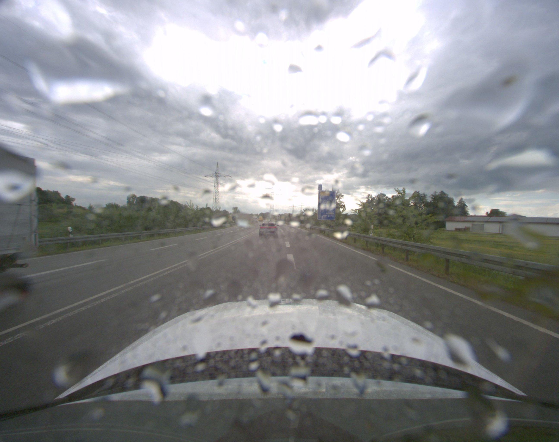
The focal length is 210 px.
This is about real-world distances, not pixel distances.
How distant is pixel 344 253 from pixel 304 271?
4076 mm

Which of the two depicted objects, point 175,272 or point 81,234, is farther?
point 81,234

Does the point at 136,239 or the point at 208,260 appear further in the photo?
the point at 136,239

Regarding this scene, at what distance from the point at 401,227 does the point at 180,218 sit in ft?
102

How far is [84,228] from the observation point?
7080 millimetres

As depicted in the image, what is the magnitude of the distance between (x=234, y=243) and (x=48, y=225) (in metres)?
9.70

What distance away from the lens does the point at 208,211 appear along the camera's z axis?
156 ft

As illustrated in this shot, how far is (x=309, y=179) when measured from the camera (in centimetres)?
3307

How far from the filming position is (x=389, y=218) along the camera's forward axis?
1877 cm

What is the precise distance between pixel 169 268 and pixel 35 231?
138 inches

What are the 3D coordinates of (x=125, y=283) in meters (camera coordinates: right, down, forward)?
(-3.98, 1.57, 5.27)

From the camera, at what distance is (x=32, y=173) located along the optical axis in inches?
223

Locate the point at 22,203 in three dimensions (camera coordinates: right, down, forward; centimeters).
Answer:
(-678, -42, 544)

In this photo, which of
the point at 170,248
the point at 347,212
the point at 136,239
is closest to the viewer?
the point at 170,248

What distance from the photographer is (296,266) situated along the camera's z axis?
6990mm

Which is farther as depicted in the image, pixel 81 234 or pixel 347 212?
pixel 347 212

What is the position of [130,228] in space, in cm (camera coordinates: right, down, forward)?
(-1677, 93, 2292)

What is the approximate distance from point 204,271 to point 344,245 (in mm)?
9007

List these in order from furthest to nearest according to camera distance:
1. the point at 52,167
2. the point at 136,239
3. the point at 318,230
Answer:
the point at 318,230, the point at 136,239, the point at 52,167

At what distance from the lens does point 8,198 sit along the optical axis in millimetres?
5171

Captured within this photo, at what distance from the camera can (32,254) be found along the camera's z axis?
5.74m

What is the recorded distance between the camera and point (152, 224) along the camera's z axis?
2860cm

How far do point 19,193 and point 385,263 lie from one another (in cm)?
1072
